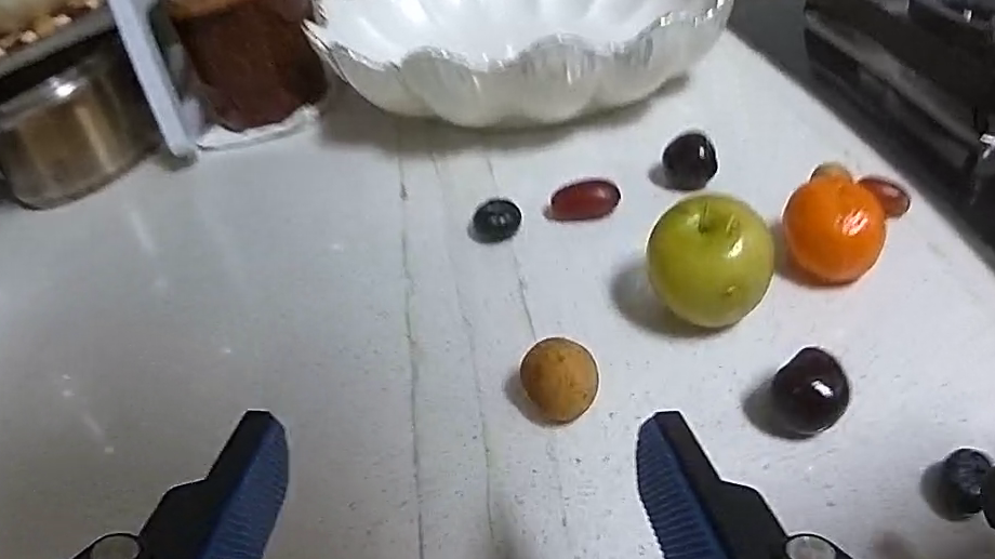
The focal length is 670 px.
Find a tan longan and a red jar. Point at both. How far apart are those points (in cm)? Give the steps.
Tan longan: at (558, 378), depth ≈ 21.3 cm
Red jar: at (248, 36), depth ≈ 40.9 cm
Offset in the image plane ≈ 25.2 cm
Depth offset = 40.9 - 21.3 = 19.6 cm
Total distance = sqrt(offset in the image plane^2 + depth offset^2) = sqrt(25.2^2 + 19.6^2) = 31.9 cm
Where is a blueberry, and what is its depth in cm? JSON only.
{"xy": [962, 481], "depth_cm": 15.3}
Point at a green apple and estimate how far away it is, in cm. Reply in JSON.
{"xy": [710, 260], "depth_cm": 21.7}
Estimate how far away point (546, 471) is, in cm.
20.8
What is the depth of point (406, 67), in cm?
32.9
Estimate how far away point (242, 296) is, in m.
0.312
